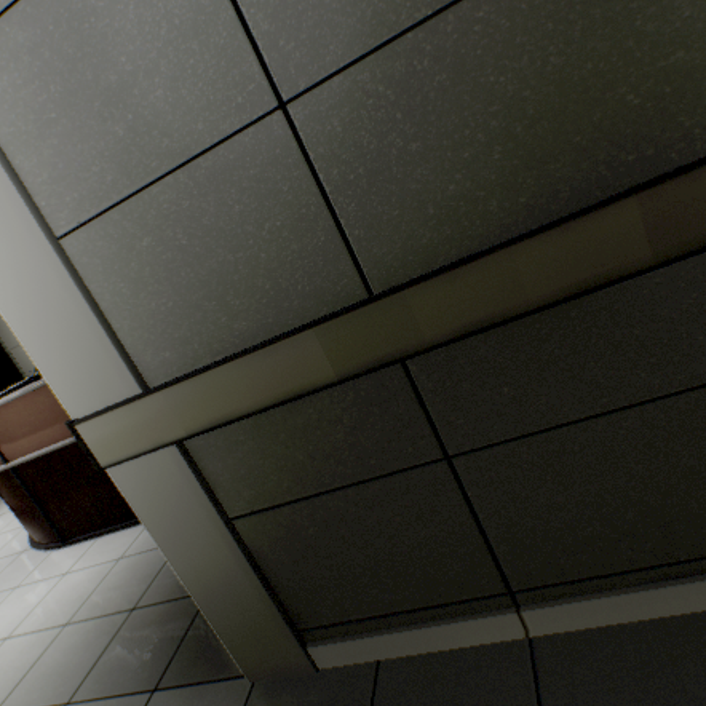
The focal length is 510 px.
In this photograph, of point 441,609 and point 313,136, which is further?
point 441,609

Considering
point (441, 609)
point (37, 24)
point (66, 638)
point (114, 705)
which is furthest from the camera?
point (66, 638)

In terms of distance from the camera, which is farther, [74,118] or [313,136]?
[74,118]

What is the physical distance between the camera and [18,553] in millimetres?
4197

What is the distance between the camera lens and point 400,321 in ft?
4.03

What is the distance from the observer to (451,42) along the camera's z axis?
3.42 feet

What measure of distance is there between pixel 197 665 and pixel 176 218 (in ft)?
5.89

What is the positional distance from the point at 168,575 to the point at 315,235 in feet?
7.75

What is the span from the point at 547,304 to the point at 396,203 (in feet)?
1.34

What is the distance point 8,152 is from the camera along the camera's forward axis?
1306 millimetres

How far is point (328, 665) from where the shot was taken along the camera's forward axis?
1768 mm

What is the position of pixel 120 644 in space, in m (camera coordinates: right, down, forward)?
(-1.11, 1.39, 2.42)

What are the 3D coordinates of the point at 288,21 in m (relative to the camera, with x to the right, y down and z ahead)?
(-0.14, -0.71, 1.08)

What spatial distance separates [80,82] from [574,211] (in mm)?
1180

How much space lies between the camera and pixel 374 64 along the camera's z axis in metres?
1.08

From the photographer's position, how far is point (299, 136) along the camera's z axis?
116cm

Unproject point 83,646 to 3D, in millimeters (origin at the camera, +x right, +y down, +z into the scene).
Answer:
(-1356, 1473, 2542)

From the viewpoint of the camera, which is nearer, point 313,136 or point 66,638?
point 313,136

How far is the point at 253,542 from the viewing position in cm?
165

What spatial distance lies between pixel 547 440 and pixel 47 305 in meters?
1.41

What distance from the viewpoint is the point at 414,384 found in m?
1.34

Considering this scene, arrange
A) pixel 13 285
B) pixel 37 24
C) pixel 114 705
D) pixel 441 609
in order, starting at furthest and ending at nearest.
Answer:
pixel 114 705 → pixel 441 609 → pixel 13 285 → pixel 37 24

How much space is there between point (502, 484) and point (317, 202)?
889 millimetres
